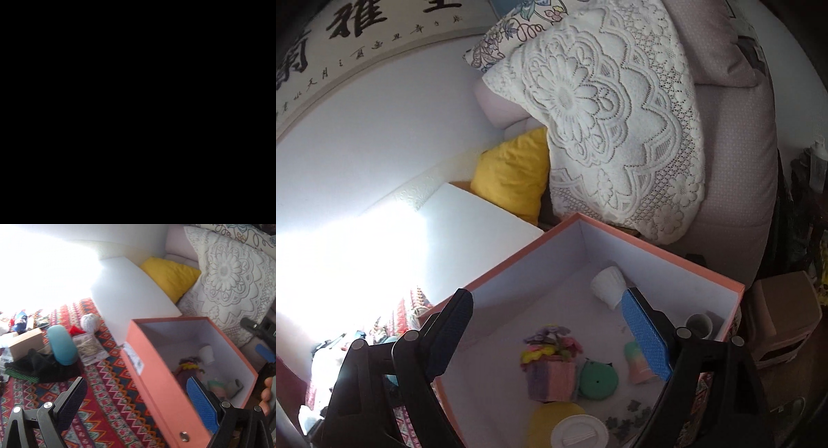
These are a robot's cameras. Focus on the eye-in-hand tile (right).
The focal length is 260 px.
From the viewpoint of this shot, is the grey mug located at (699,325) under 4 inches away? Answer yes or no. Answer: No
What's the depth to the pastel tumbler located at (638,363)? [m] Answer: Around 0.259 metres
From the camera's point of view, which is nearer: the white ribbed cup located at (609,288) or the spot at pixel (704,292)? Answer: The spot at pixel (704,292)
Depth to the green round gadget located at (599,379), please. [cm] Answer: Around 25.8 centimetres
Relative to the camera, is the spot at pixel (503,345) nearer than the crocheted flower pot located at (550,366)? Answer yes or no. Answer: No
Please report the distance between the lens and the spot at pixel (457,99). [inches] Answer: Around 26.8 inches
